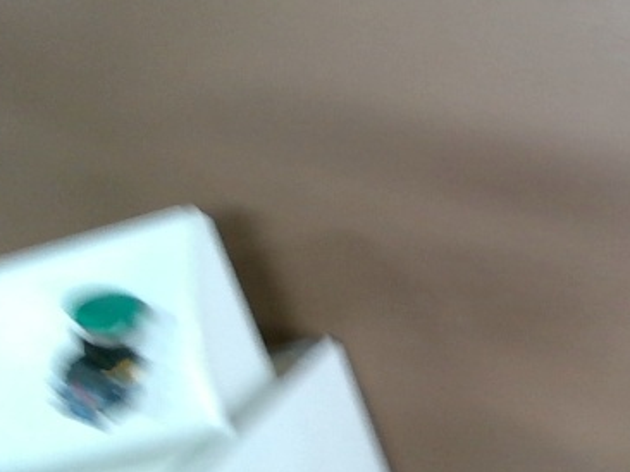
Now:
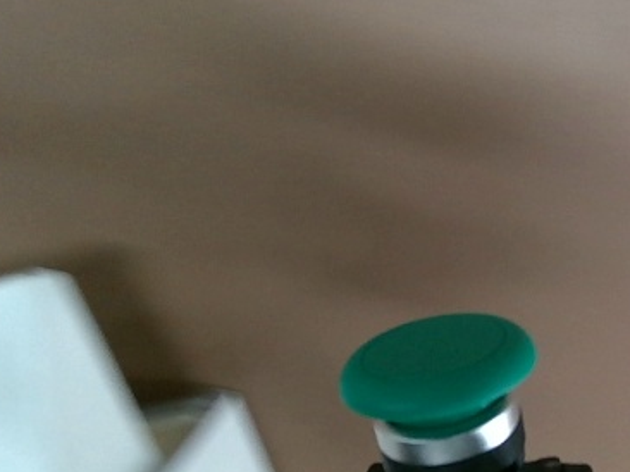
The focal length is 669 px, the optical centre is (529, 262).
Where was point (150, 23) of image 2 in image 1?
[276, 15]
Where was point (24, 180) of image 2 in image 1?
[176, 150]
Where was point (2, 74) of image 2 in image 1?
[164, 64]
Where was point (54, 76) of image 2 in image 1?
[202, 63]
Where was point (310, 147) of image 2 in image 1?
[402, 112]
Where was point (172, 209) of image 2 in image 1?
[289, 171]
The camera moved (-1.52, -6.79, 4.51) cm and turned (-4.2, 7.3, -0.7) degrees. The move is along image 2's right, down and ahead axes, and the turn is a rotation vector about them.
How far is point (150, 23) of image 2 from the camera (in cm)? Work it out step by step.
Match in image 1: (276, 15)
Lens distortion: small
Corrected for the turn = (276, 15) rotated by (4.2, -7.3, 0.7) degrees = (167, -63)
Shift in y = -63 - 23 = -86 px
Pixels from centre = -63 - 262 = -325 px
Depth = (focal length * move down - pixels from centre * move ahead) / shift = (669 * (-6.79) - (-325) * 4.51) / (-86) = (-4542.51 - (-1465.75)) / (-86) = -3076.76 / (-86) = 35.8 cm
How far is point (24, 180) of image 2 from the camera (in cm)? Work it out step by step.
Match in image 1: (176, 150)
Lens distortion: too large to triangulate
Estimated depth ≈ 38.2 cm
